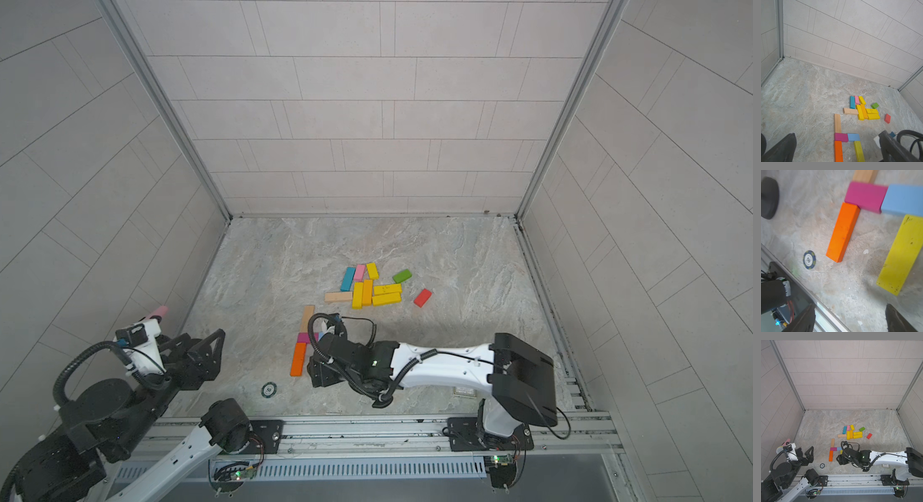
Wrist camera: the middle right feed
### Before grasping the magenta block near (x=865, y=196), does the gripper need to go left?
nope

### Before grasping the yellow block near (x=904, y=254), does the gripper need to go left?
nope

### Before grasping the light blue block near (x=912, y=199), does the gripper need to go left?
nope

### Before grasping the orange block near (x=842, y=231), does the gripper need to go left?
yep

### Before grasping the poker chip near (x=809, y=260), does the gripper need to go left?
yep

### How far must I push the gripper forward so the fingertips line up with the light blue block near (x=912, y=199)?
About 56 millimeters along the axis.

